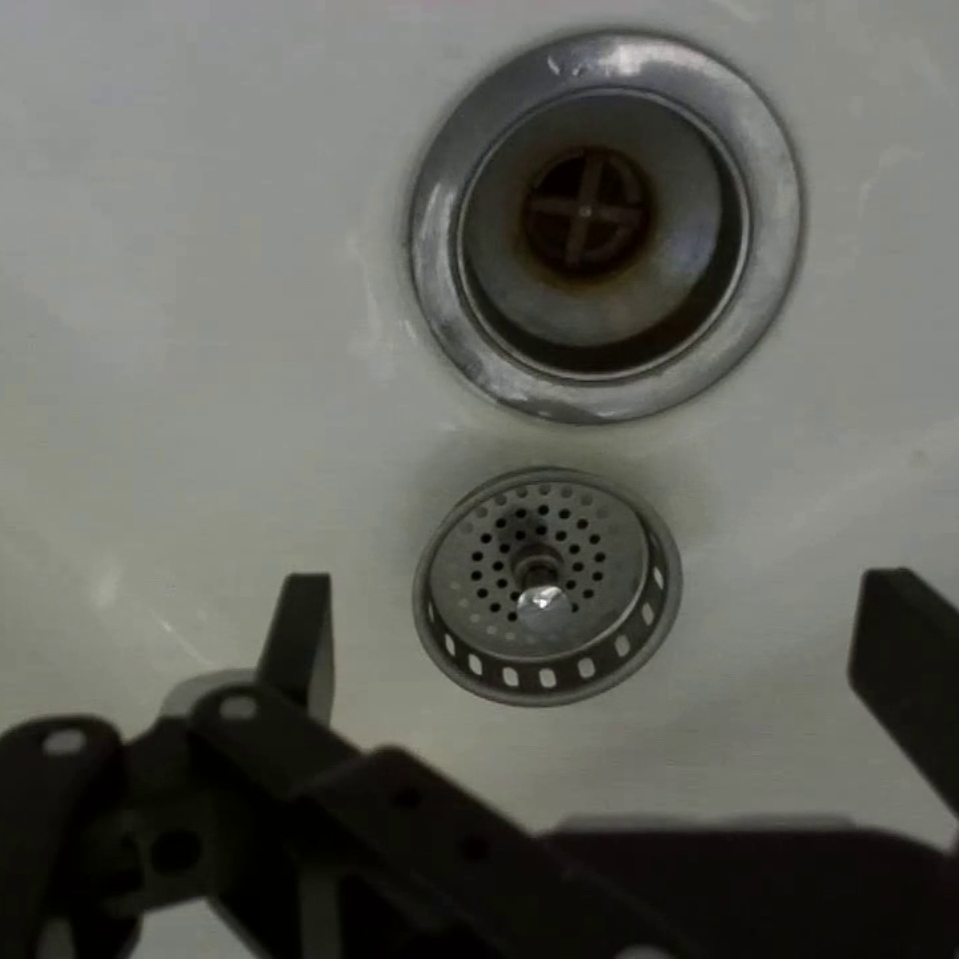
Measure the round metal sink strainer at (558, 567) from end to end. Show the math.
Real size ~ 8.1 cm
Opposite edges: (486, 696), (607, 483)
Size in the image = sqrt((607 - 486)**2 + (696 - 483)**2) = 245 px
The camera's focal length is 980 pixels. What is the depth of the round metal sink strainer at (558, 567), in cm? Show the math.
Distance from the camera = focal length * real size / size in the image = 980 * 8.1 / 245 = 32.4 cm
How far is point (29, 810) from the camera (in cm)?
9.6
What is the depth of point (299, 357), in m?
0.305
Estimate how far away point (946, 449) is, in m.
0.307
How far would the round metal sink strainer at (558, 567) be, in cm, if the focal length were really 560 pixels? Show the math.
Distance from the camera = focal length * real size / size in the image = 560 * 8.1 / 245 = 18.5 cm
